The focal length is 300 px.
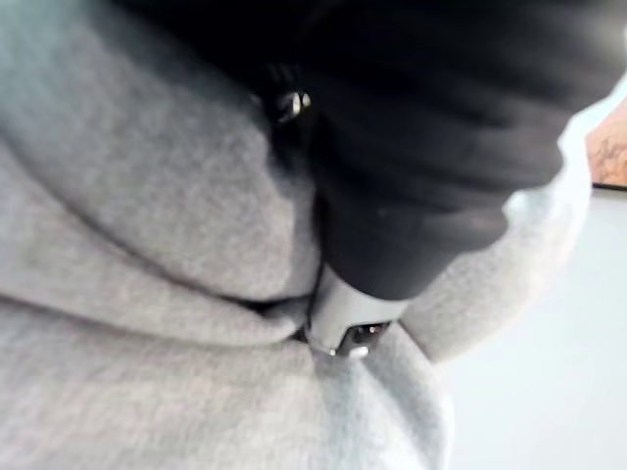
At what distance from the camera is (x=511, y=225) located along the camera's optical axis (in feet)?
0.197

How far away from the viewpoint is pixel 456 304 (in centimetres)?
8.2

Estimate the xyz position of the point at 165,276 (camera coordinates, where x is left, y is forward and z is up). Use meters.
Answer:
(0.037, 0.071, -0.008)

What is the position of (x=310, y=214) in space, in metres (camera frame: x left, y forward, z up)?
(0.003, 0.075, 0.008)

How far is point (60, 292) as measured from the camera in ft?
0.205

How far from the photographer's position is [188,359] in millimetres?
75

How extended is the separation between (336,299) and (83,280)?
5.9 centimetres

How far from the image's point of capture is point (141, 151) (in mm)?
61

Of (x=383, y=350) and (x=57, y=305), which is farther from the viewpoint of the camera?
(x=383, y=350)

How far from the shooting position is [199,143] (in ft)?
0.207

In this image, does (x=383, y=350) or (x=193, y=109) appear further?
(x=383, y=350)

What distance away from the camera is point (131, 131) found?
0.060 m

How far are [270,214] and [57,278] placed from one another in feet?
0.151

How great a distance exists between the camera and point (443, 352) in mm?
105

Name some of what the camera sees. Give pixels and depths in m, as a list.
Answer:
- grey cushion (147, 372): 0.069 m

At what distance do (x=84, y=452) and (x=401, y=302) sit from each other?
0.259 ft

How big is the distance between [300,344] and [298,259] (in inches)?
1.37

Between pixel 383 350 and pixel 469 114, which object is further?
pixel 383 350
